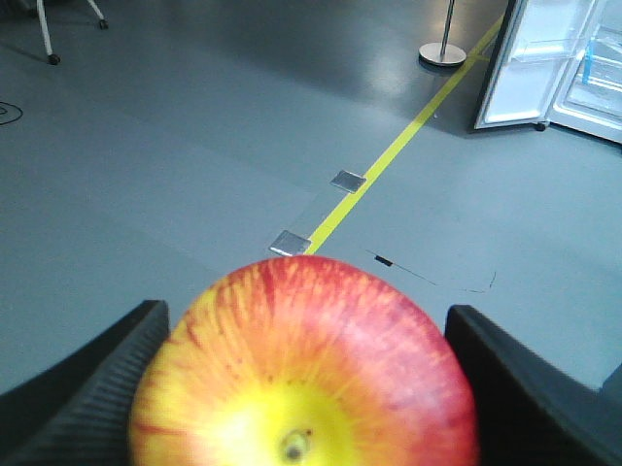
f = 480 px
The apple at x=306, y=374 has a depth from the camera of 9.1 centimeters.
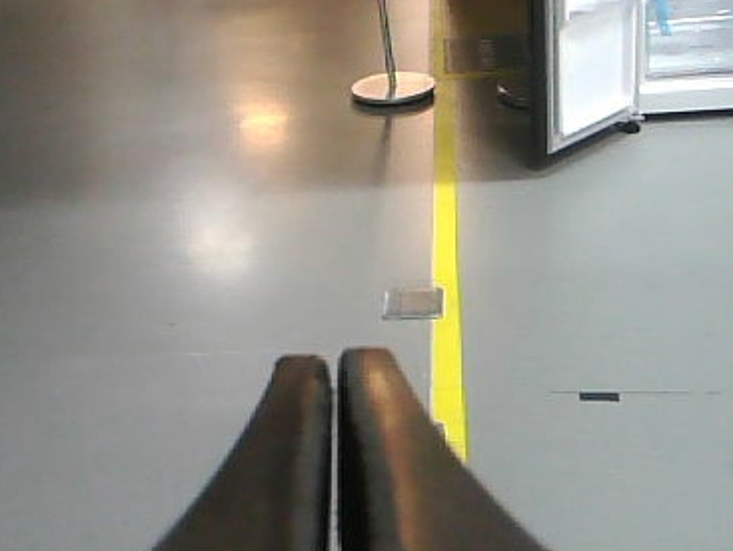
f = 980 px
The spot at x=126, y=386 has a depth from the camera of 177.5 centimeters.
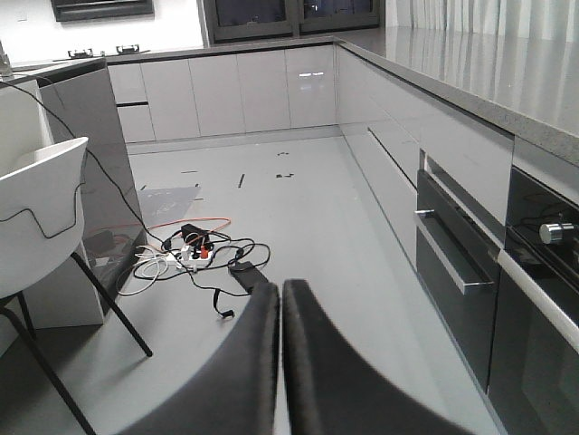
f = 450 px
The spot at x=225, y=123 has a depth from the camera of 379.6 centimeters.
